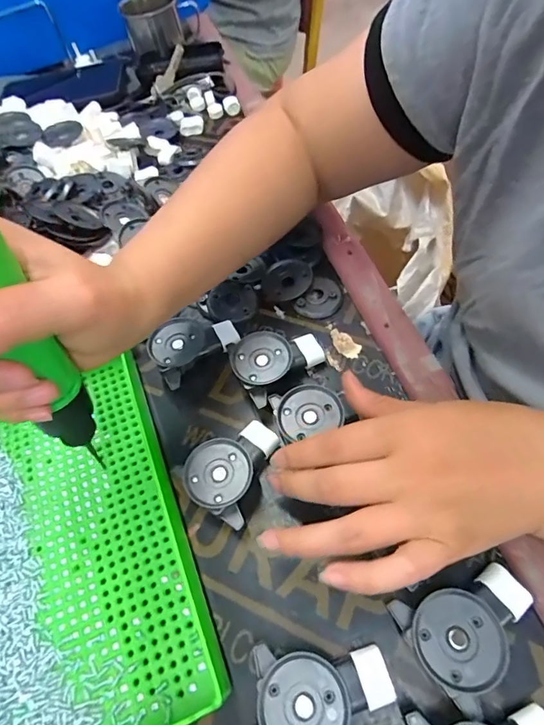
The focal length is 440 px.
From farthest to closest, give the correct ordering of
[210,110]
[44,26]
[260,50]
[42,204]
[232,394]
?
[260,50], [44,26], [210,110], [42,204], [232,394]

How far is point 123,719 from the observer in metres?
0.229

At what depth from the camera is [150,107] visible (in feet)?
1.763

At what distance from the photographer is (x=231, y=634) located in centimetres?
25.2

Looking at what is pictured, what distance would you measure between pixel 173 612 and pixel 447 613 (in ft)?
0.486

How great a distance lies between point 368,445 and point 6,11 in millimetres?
740

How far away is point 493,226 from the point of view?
27.8 centimetres

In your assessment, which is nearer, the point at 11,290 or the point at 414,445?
the point at 11,290

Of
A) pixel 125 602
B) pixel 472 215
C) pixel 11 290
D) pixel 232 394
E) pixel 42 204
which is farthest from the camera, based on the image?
pixel 42 204

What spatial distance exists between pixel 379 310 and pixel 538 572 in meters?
0.195

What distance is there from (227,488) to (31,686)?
0.145 m

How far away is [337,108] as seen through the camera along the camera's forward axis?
31.2 centimetres

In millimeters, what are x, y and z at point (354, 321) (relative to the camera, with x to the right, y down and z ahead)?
(65, -32, 350)

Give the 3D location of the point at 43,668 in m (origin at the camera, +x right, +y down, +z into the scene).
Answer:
(-0.126, 0.168, 0.243)

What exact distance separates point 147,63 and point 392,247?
18.11 inches

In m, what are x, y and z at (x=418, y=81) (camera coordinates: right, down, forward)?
(0.083, -0.159, 0.250)

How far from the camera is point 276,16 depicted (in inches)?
39.46

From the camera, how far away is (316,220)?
38.8 cm

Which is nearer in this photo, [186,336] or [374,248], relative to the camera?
[186,336]

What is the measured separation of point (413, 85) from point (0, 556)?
14.75 inches

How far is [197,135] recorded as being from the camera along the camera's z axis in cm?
51.3

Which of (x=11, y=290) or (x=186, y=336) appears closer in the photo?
(x=11, y=290)

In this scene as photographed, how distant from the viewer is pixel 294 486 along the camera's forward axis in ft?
0.807
